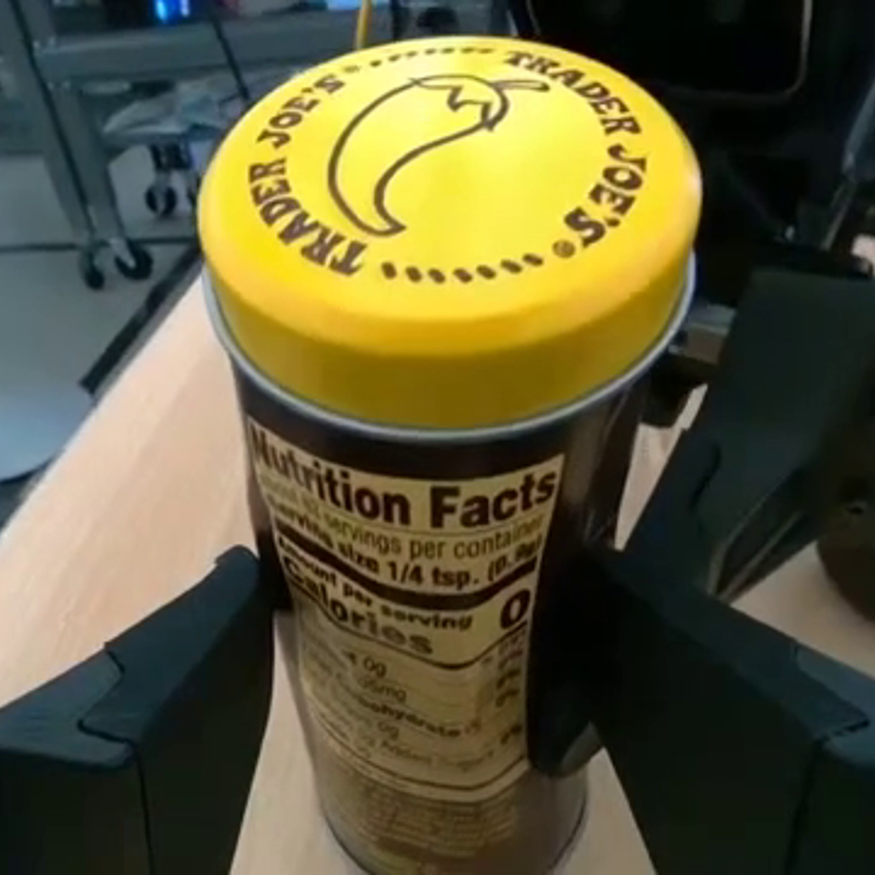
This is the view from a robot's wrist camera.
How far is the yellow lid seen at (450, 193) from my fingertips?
Roughly 58 mm.

